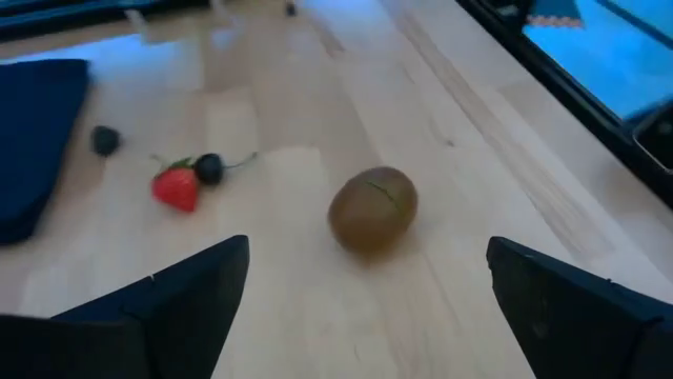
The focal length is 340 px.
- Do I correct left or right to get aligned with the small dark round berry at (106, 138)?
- Left
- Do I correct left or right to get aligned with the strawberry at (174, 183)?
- Left
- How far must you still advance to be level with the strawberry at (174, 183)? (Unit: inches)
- 5.9 in
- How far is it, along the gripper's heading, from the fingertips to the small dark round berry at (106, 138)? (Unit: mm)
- 206 mm
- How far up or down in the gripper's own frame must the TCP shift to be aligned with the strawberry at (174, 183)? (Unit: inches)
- Down by 1.0 in
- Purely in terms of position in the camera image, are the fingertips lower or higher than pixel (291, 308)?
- Higher
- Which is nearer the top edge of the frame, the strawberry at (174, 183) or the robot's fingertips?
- The strawberry at (174, 183)
